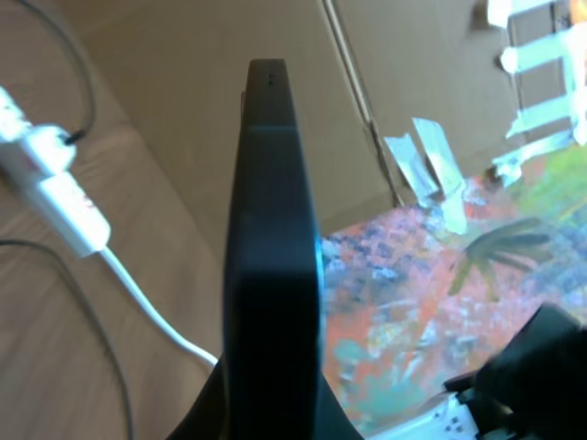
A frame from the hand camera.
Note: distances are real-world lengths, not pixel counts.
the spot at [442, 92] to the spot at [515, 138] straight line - 227 mm
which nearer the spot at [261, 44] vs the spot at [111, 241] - the spot at [111, 241]
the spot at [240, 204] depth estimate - 68 mm
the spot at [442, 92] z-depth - 852 mm
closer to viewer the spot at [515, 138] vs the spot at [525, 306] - the spot at [515, 138]
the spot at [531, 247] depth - 1090 mm
